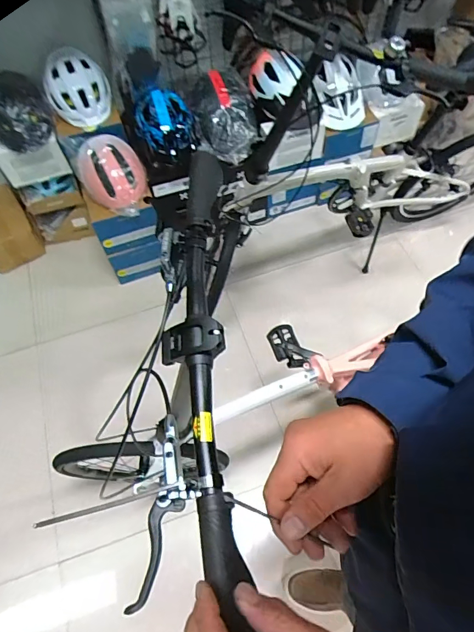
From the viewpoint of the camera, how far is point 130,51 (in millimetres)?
1298

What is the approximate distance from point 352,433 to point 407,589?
0.108m

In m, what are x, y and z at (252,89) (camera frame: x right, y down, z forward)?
(0.057, -0.831, 1.529)

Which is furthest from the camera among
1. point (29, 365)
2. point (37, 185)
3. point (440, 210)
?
point (440, 210)

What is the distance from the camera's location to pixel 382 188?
1.499m

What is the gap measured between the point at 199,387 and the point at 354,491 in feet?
0.597

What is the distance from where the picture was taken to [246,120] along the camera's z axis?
1.482m

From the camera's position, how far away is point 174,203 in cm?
154.3

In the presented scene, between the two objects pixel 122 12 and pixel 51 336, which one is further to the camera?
pixel 51 336

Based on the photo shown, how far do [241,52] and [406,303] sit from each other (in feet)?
3.587

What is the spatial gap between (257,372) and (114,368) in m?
0.508

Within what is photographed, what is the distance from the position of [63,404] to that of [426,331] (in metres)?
1.310

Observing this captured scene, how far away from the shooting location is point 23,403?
135.0cm

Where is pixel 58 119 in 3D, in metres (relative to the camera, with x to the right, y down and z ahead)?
(-0.604, -0.665, 1.408)

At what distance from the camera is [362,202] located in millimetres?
1485

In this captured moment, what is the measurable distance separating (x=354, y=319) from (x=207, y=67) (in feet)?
3.380

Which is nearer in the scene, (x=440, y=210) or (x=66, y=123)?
(x=66, y=123)

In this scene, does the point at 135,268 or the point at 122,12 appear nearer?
the point at 122,12

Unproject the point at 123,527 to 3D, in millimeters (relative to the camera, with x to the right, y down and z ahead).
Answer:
(-351, 651, 1283)

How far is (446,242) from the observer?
1.743m

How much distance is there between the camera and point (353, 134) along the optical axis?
158.5cm

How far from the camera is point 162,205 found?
1.537 metres

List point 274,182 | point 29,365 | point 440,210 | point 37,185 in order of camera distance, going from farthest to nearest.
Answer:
point 440,210 > point 37,185 > point 29,365 > point 274,182
